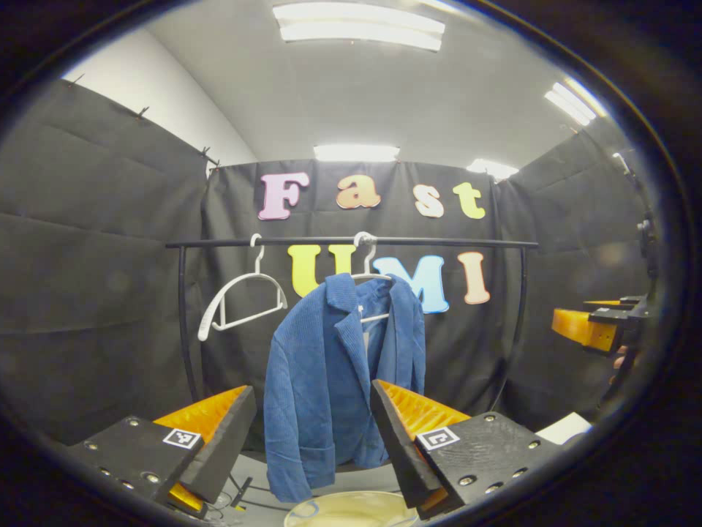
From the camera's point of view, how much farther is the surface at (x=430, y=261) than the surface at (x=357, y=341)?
about 31.1 in

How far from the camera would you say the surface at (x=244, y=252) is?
about 46.4 in

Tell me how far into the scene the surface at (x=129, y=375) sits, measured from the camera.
about 19.3 in

